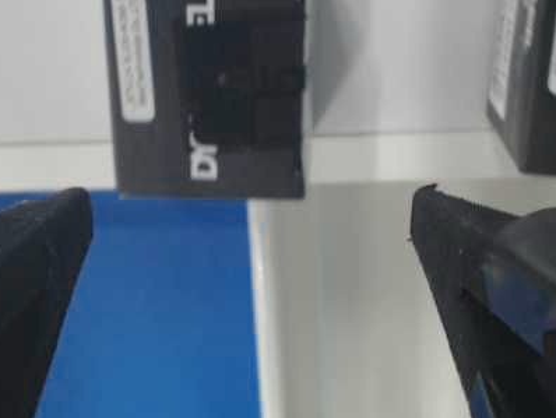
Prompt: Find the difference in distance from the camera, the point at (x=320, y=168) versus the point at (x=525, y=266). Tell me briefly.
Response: 16.0 cm.

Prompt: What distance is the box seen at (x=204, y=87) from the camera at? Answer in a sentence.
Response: It's roughly 21.5 cm from the lens.

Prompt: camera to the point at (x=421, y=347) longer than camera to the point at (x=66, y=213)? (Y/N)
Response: Y

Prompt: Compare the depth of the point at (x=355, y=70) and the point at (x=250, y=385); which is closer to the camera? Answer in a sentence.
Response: It looks like the point at (x=355, y=70) is nearer.

